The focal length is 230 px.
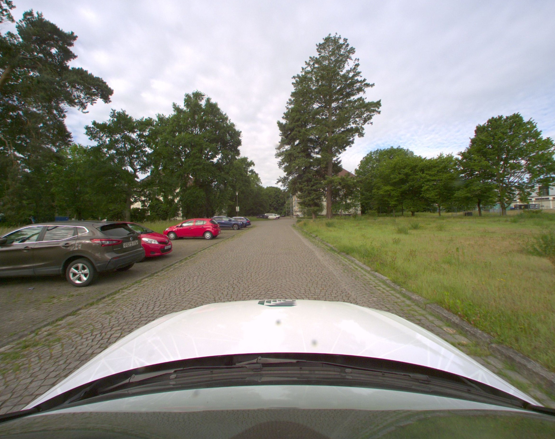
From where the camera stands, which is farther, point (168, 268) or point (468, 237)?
point (468, 237)

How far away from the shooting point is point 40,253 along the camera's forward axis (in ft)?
18.2

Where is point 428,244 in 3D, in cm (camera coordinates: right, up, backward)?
(637, -103, -995)

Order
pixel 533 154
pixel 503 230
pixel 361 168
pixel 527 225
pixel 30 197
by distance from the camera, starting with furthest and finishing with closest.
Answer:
1. pixel 361 168
2. pixel 533 154
3. pixel 30 197
4. pixel 527 225
5. pixel 503 230

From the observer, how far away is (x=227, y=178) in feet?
149

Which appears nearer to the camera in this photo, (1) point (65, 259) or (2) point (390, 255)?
(1) point (65, 259)

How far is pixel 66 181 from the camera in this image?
42359 mm

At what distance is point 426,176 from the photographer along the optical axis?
124ft

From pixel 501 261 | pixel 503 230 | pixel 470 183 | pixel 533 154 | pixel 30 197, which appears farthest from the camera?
pixel 470 183

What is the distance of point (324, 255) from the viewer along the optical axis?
8.56m

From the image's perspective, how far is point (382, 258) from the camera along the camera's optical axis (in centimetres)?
668

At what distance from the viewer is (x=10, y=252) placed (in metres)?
5.53

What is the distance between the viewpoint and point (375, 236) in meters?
13.1

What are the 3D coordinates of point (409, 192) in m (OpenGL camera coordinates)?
(25.69, 5.27, -45.34)

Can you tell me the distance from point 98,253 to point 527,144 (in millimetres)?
35768

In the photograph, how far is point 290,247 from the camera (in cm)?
1089

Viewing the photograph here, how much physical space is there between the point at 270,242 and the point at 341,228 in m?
8.88

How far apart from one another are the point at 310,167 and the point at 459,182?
20.0 m

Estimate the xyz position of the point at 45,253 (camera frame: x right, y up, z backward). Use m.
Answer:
(-5.64, -0.82, -5.56)

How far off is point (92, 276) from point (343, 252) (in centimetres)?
767

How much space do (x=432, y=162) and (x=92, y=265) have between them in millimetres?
43307

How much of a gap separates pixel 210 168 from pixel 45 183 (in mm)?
30685
